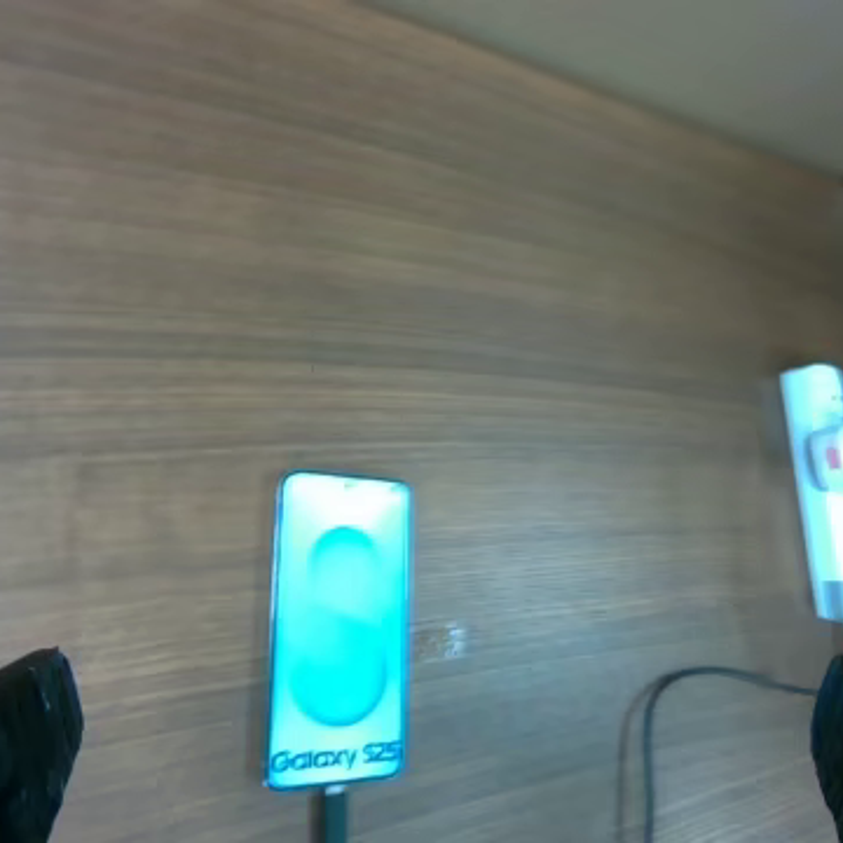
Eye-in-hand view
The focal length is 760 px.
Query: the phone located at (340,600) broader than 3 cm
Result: yes
